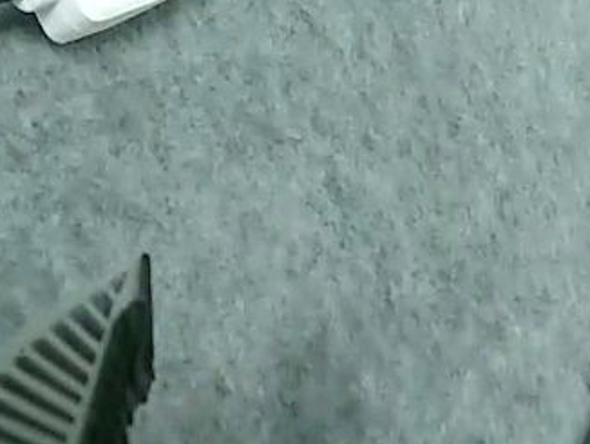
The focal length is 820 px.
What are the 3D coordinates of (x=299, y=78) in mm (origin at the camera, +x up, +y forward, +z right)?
(41, 233, 1)

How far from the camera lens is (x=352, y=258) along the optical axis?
23.6 centimetres

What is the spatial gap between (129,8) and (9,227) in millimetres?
52

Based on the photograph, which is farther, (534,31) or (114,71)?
(534,31)

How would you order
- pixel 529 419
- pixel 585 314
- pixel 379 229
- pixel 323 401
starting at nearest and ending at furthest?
pixel 323 401 < pixel 379 229 < pixel 529 419 < pixel 585 314

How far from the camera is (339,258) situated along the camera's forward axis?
23.3cm

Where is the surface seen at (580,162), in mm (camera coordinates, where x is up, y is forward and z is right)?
(25, 346, 117)

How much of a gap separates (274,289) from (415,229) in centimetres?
6.4

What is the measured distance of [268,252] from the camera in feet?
0.703

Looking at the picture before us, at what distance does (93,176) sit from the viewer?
0.180m

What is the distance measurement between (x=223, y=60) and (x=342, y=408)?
0.320 ft

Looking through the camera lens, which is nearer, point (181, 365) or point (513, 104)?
point (181, 365)

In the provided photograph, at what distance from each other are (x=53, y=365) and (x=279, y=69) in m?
0.143

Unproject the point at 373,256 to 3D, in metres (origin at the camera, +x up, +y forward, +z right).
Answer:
(-0.010, 0.243, 0.023)

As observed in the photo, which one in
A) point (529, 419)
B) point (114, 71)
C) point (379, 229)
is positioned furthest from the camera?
point (529, 419)

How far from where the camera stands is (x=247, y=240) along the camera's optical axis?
209 millimetres

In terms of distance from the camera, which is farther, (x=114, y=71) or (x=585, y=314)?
(x=585, y=314)

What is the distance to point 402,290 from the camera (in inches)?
9.85

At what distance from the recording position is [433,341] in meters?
0.257

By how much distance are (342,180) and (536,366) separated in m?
0.108

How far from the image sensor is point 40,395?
0.095 metres

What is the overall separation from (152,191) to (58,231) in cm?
2.7

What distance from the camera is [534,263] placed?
30.7 centimetres
